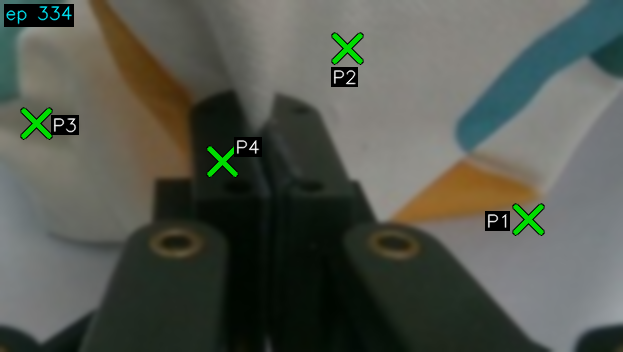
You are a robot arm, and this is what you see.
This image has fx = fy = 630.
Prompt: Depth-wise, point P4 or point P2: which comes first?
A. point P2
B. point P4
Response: B.

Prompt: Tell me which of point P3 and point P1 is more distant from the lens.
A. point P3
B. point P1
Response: B.

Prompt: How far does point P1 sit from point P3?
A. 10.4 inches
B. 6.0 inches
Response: B.

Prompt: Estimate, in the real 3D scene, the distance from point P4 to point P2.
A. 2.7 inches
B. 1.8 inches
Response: B.

